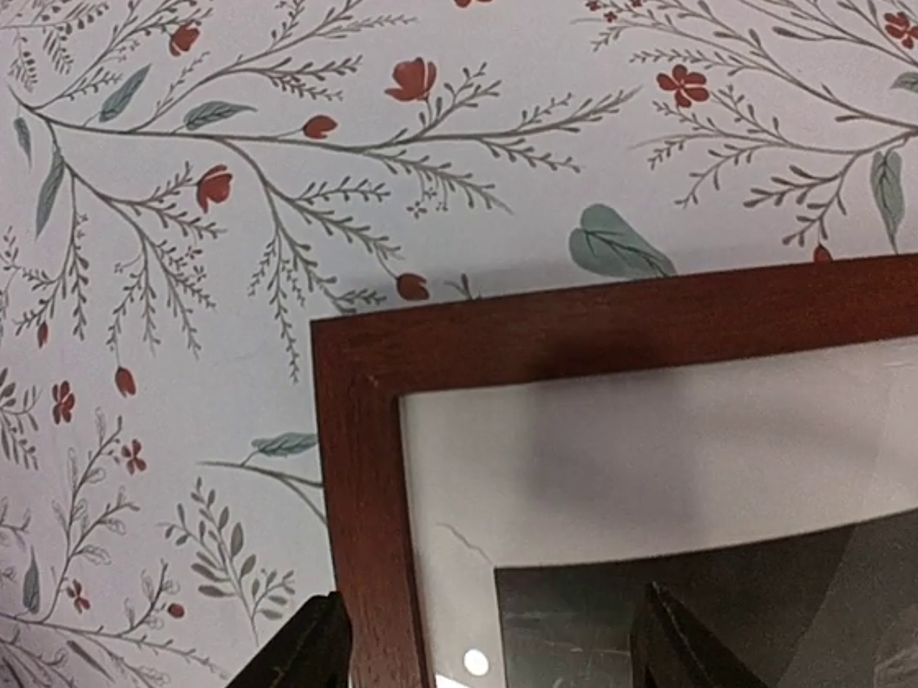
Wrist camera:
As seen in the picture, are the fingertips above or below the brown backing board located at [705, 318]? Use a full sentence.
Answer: The fingertips appear below the brown backing board located at [705, 318] in the picture.
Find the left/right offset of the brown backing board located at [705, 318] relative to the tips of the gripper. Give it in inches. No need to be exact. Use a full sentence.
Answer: The TCP must translate sideways to align with the brown backing board located at [705, 318], by 2 in to the right.
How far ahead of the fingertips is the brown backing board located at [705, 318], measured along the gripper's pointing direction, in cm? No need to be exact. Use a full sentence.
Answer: The brown backing board located at [705, 318] lies ahead of the gripper tips, along the gripper axis, by 5 cm.
